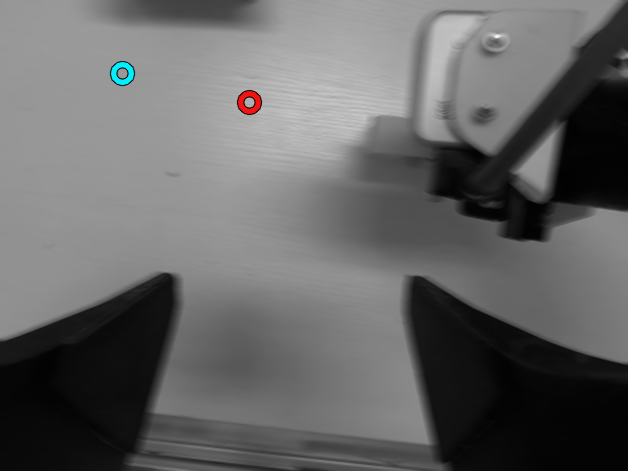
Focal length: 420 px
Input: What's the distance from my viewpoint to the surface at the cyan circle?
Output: 0.330m
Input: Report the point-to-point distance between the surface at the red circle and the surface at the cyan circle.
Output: 0.105m
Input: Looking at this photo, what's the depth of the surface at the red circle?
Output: 0.339m
